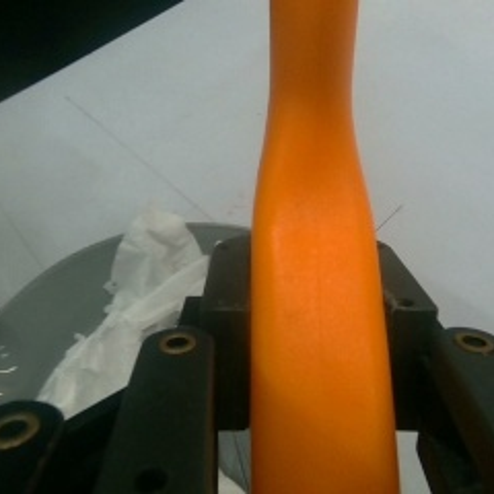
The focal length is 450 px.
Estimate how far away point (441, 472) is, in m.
0.069
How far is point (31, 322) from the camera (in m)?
0.217
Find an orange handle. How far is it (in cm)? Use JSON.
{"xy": [322, 390], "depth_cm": 7.0}
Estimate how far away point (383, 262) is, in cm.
9.4
